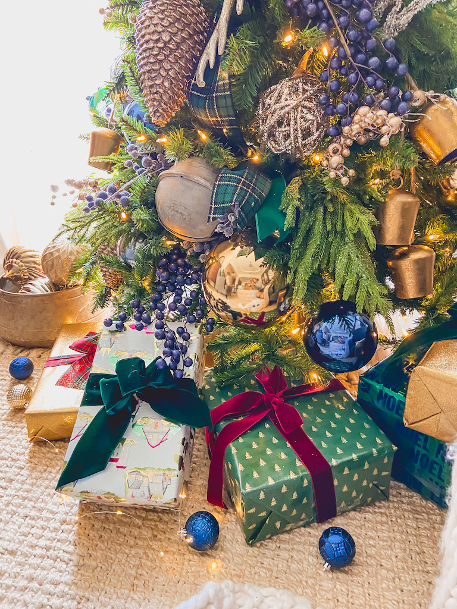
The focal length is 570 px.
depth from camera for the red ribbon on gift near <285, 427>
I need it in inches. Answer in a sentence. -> It's 39.0 inches away.
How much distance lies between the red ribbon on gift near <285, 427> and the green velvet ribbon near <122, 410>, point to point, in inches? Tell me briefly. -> 11.0 inches
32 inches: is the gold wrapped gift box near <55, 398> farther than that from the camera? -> Yes.
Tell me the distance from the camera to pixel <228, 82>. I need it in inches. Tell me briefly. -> Roughly 33.5 inches.
